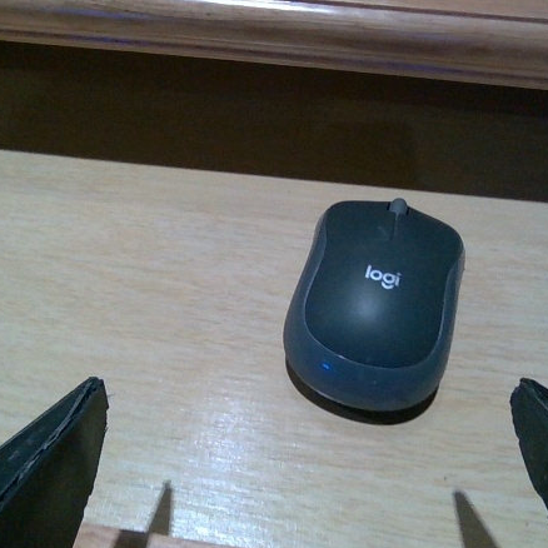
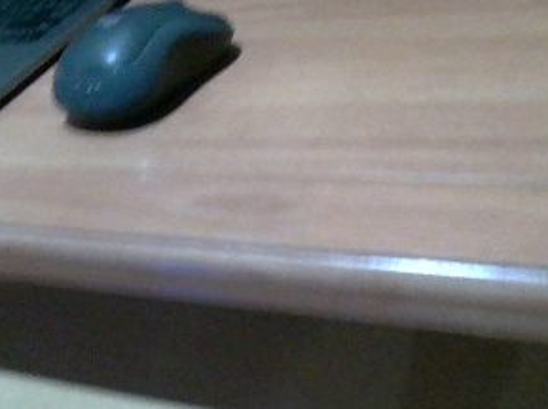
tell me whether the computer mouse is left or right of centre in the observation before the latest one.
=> right
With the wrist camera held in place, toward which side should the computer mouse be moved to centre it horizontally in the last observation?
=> right
